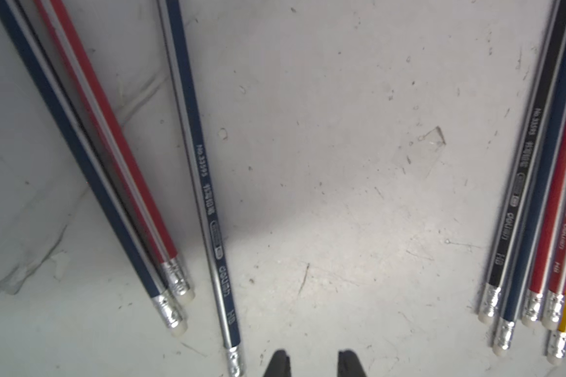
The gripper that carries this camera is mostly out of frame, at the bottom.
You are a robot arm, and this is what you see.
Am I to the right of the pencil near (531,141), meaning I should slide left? nope
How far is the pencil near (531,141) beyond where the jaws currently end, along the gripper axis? around 7.9 cm
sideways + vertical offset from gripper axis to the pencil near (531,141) 9.5 cm to the right, 3.6 cm up
